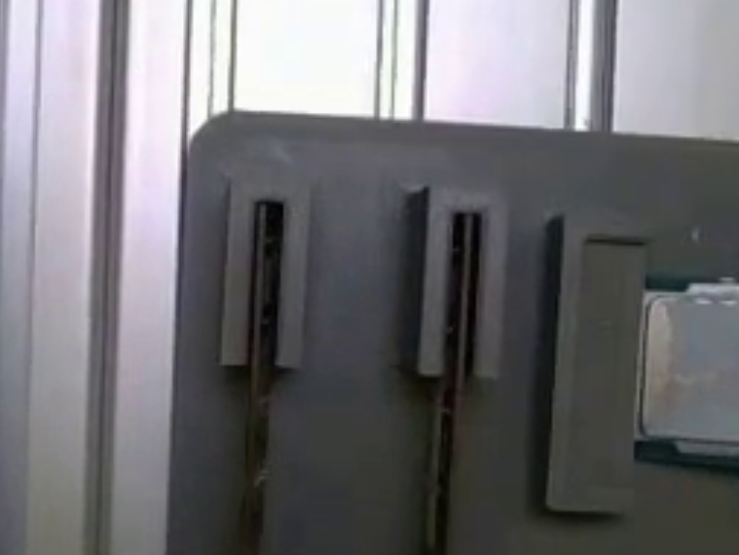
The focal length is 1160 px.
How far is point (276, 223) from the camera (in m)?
0.21
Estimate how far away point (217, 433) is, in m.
0.23
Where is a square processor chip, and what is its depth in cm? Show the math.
Position in the image: (731, 346)
Endpoints: (722, 466), (735, 283)
Span in the image = √((735 − 722)² + (466 − 283)²) = 183 px
Physical span ≈ 3.6 cm
Depth = focal length × physical span ÷ span in the image = 1160 × 3.6 ÷ 183 = 22.8 cm
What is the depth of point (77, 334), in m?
0.24
